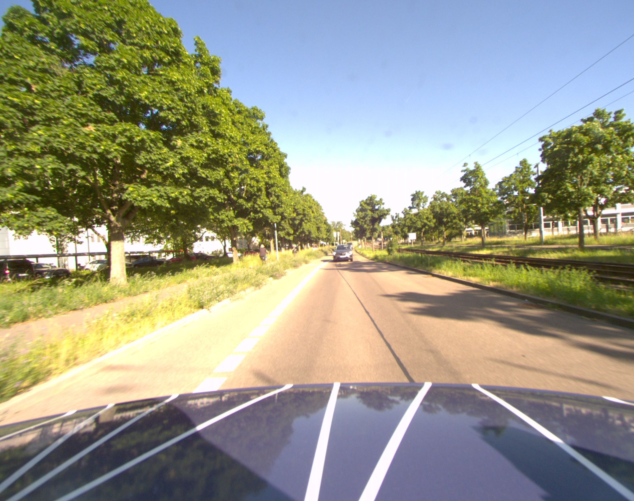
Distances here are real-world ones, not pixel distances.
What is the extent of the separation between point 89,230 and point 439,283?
681 inches

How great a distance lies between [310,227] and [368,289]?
33.9m

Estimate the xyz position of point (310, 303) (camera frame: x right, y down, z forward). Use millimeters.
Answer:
(-147, 1555, 7934)

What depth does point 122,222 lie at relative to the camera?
11.7 m

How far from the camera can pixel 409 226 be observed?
6256cm

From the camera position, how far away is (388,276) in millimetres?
12936

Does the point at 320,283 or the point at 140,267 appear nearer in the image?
the point at 320,283

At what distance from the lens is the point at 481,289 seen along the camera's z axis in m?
7.98

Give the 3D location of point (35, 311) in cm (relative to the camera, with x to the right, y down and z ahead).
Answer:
(-629, 136, 661)

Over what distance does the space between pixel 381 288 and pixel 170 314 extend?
6.58 meters

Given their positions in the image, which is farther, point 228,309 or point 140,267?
point 140,267

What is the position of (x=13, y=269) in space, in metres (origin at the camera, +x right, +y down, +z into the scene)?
(-19.34, 1.20, 18.96)

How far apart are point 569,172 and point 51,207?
85.5ft

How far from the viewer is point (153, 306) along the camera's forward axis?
20.8 ft

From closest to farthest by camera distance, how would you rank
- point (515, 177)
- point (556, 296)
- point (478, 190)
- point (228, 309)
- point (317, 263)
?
point (556, 296) → point (228, 309) → point (317, 263) → point (478, 190) → point (515, 177)

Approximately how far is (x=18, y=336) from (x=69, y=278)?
64.1 ft

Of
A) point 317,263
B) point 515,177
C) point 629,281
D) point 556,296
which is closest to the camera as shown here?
point 556,296

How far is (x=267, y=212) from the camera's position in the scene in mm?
20960

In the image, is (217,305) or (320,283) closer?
(217,305)

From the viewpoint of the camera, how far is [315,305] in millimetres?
7709

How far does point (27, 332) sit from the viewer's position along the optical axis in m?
6.51

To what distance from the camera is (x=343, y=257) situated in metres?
25.2

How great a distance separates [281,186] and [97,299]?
15811 millimetres
